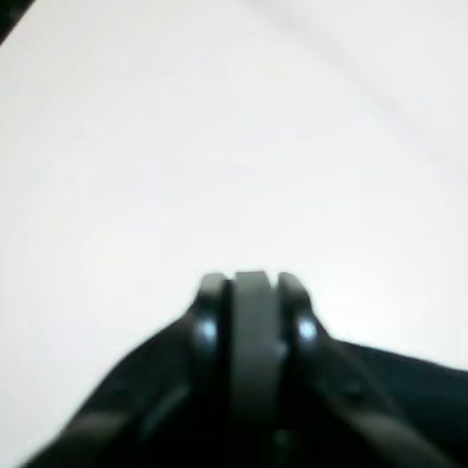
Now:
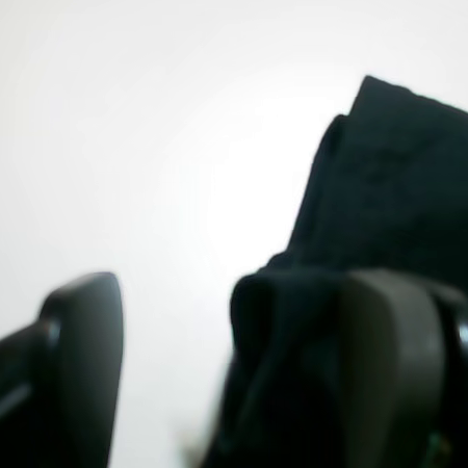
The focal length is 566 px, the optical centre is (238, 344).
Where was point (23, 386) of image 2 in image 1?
on the gripper
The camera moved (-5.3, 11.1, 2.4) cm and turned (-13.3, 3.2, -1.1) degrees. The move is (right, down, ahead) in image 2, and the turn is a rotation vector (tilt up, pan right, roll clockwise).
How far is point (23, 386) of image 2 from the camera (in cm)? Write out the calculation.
Match in image 1: it moves with the camera, so can't triangulate
Estimated depth ≈ 8.0 cm
